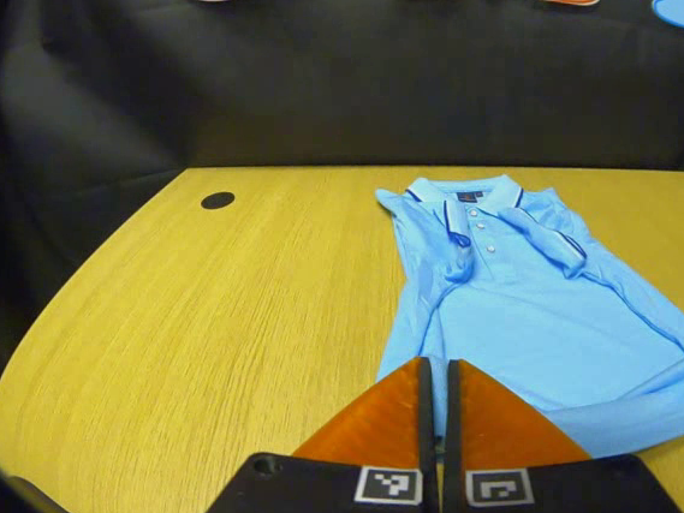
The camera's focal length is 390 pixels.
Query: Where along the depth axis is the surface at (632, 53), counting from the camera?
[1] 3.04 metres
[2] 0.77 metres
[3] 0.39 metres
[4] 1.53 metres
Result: 3
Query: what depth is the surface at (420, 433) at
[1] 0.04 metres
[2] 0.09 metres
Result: 2
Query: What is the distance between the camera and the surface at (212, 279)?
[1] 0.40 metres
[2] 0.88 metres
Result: 1
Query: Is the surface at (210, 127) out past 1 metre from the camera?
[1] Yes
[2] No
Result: 2
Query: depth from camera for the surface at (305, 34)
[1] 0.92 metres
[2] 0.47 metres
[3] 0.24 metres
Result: 2
